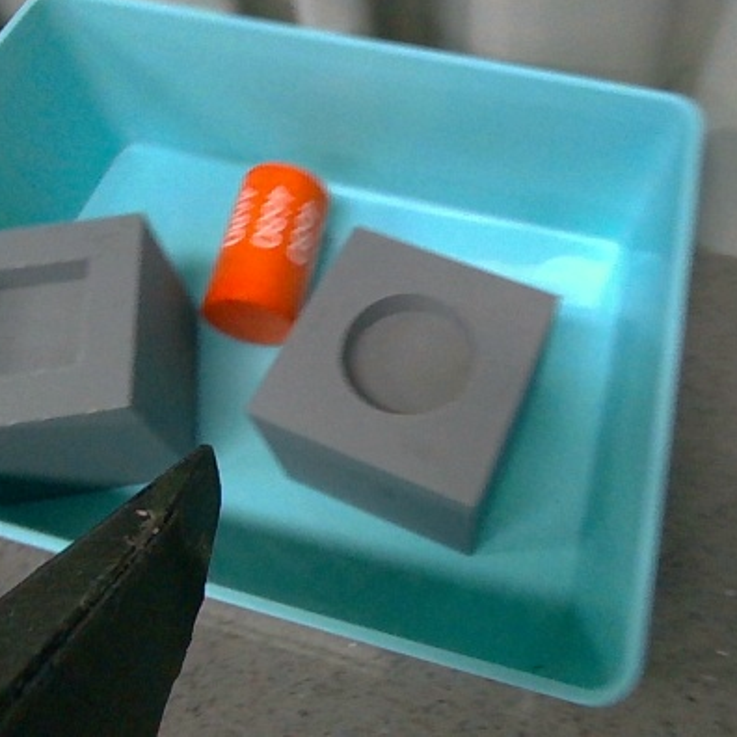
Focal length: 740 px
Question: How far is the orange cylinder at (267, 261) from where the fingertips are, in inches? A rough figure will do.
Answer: 10 in in a straight line.

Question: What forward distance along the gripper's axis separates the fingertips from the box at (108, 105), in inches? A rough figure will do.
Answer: 13 in ahead.

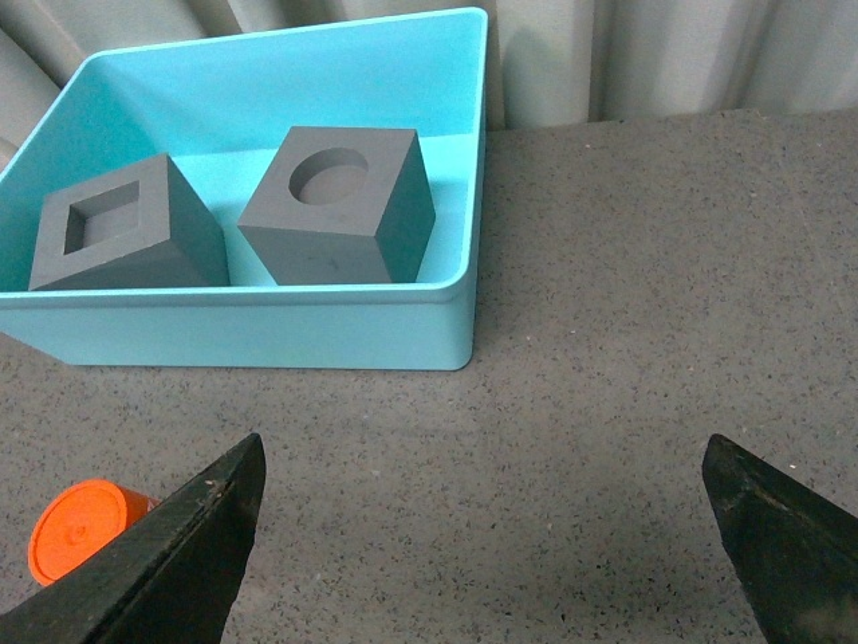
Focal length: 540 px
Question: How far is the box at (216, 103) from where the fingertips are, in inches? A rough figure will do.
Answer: 17 in in a straight line.

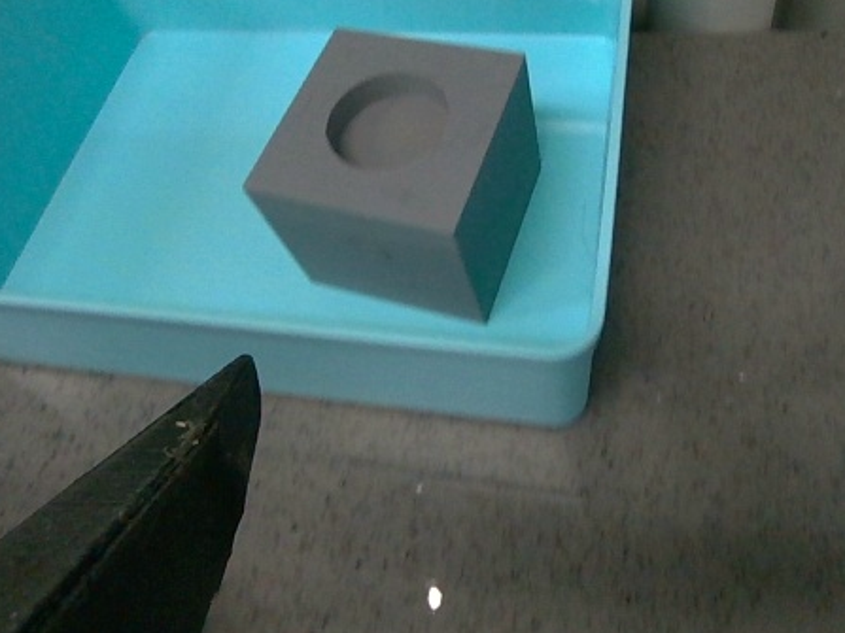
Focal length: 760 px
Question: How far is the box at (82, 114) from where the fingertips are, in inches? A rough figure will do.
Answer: 16 in in a straight line.

